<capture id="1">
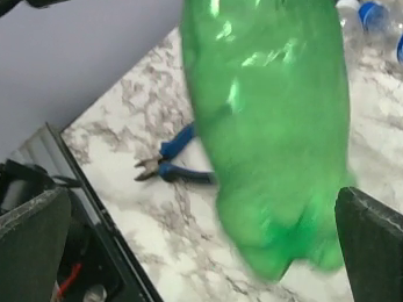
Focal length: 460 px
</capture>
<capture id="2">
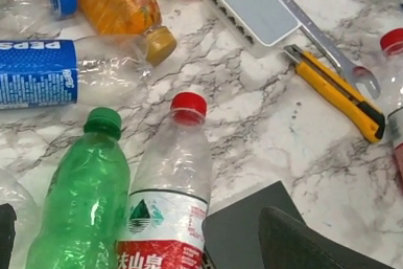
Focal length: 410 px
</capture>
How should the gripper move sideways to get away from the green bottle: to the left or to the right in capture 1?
left
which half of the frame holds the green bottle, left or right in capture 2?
left
